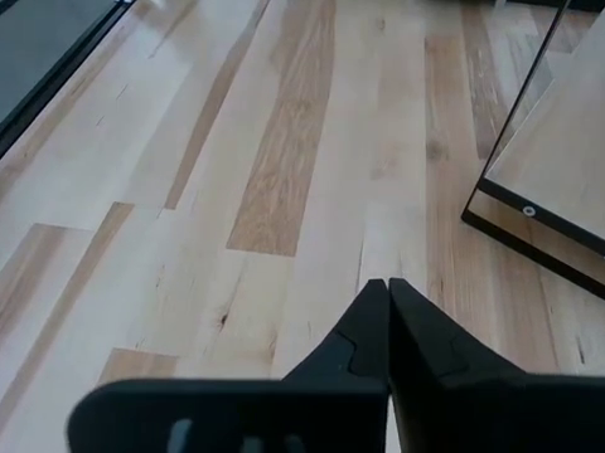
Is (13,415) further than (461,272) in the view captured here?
No

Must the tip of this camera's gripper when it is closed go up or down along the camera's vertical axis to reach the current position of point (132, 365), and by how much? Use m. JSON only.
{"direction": "down", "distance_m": 0.058}

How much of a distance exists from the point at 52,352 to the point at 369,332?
22.9 cm

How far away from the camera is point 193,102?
1.253 feet

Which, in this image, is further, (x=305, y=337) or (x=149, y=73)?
(x=149, y=73)

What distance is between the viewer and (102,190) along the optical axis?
12.52 inches

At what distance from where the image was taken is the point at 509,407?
38mm

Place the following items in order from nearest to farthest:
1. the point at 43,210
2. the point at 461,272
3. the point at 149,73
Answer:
the point at 461,272
the point at 43,210
the point at 149,73

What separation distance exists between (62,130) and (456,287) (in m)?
0.338

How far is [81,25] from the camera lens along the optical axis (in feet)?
1.477

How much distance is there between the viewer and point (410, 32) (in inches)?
17.97

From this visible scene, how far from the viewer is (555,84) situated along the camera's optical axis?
0.325 metres

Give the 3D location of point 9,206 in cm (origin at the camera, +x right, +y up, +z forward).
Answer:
(-20.6, 1.4, 30.7)

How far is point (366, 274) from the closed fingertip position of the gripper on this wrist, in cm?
16.7

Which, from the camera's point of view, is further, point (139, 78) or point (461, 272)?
point (139, 78)

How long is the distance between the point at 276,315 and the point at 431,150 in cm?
19.7

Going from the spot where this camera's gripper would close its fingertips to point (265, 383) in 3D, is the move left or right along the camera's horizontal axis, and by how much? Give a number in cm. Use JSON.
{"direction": "left", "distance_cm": 2.5}

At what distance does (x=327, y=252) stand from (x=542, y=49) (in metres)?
0.358

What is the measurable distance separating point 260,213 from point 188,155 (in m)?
0.085

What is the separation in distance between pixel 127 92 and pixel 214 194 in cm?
15.4

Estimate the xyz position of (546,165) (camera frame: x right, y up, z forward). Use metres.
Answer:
(0.170, 0.043, 0.269)

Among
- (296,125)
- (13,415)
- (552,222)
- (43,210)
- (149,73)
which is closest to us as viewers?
(13,415)

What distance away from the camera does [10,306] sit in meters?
0.256

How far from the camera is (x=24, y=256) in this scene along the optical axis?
281 millimetres

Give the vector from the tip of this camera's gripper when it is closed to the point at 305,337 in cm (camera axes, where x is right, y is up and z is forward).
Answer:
(-1.9, -4.8, 13.9)

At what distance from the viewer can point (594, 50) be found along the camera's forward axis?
35.7 cm

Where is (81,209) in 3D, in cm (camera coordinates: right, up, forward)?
(-15.7, 1.2, 30.7)
